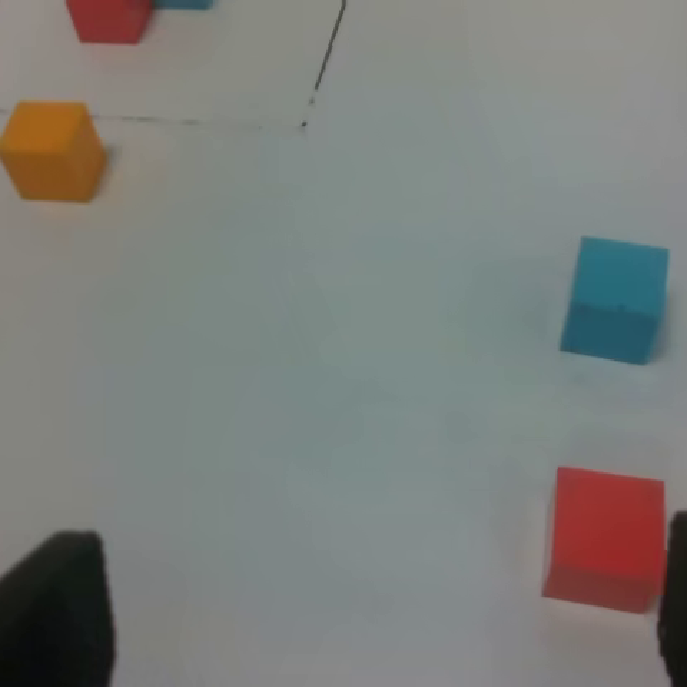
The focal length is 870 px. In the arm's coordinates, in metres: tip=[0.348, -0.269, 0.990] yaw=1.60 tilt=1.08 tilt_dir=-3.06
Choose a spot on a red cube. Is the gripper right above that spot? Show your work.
Red cube: at (604, 537)
Spot straight below the gripper: below the image
Offset right in the image ≈ 0.081 m
Offset up in the image ≈ 0.094 m
Image right, in the arm's axes = (cos(yaw), sin(yaw)) = (cos(1.60), sin(1.60)) = (-0.029, 1.000)
Image up, in the arm's axes = (-sin(yaw), cos(yaw)) = (-1.000, -0.029)
Move = offset right · image right + offset up · image up = 0.081 · (-0.029, 1.000) + 0.094 · (-1.000, -0.029) = (-0.096, 0.078) m
Target = tip + move = (0.348, -0.269) + (-0.096, 0.078) = (0.252, -0.191) m
Distance to move = √((-0.096)² + 0.078²) = 0.124 m
Lined up (within 0.02 m)? 0.124 ≥ 0.02, so no
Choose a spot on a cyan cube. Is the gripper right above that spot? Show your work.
Cyan cube: at (617, 299)
Spot straight below the gripper: below the image
Offset right in the image ≈ 0.106 m
Offset up in the image ≈ 0.199 m
Image right, in the arm's axes = (cos(yaw), sin(yaw)) = (cos(1.60), sin(1.60)) = (-0.029, 1.000)
Image up, in the arm's axes = (-sin(yaw), cos(yaw)) = (-1.000, -0.029)
Move = offset right · image right + offset up · image up = 0.106 · (-0.029, 1.000) + 0.199 · (-1.000, -0.029) = (-0.202, 0.100) m
Target = tip + move = (0.348, -0.269) + (-0.202, 0.100) = (0.146, -0.169) m
Distance to move = √((-0.202)² + 0.100²) = 0.225 m
Lined up (within 0.02 m)? 0.225 ≥ 0.02, so no
